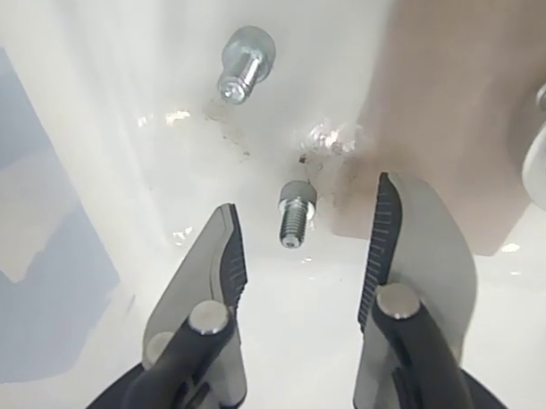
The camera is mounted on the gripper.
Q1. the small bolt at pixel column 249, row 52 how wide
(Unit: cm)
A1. The width across the small bolt at pixel column 249, row 52 works out to 1.2 centimetres.

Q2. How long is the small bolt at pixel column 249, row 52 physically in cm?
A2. A ruler laid along the small bolt at pixel column 249, row 52 would read about 1.9 centimetres.

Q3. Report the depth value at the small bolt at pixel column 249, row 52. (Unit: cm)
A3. The depth at the small bolt at pixel column 249, row 52 is 10.4 centimetres.

